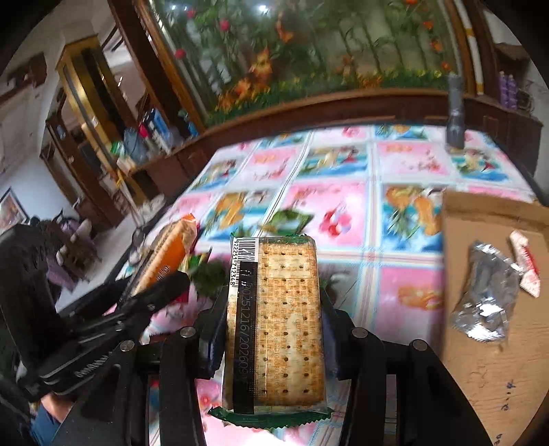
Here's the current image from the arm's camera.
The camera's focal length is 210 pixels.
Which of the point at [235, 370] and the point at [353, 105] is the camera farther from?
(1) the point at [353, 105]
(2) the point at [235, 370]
1
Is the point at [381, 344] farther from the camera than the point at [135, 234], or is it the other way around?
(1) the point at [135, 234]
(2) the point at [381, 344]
1
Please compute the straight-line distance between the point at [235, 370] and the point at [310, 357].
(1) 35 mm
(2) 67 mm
1
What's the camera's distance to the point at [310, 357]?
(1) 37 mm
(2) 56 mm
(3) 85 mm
3
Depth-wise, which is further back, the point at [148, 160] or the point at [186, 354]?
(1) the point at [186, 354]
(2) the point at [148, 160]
2
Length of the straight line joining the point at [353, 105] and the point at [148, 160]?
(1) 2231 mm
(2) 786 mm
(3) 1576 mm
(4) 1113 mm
3
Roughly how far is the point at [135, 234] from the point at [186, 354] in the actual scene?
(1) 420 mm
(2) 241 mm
1
